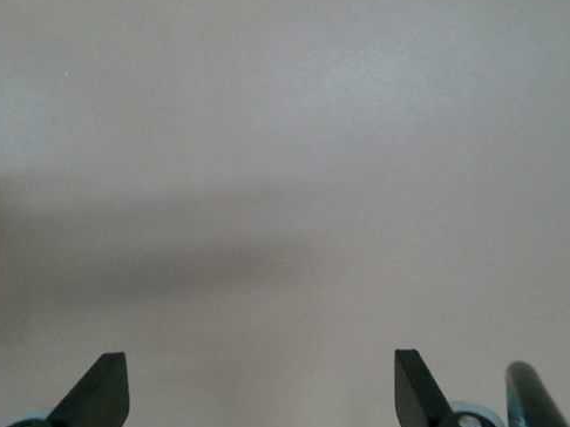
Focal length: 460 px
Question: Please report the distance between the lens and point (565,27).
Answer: ~0.57 meters.

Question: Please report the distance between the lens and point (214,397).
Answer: ~0.69 meters.

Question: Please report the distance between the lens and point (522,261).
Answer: ~0.63 meters.

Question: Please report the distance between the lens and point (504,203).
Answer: ~0.62 meters.

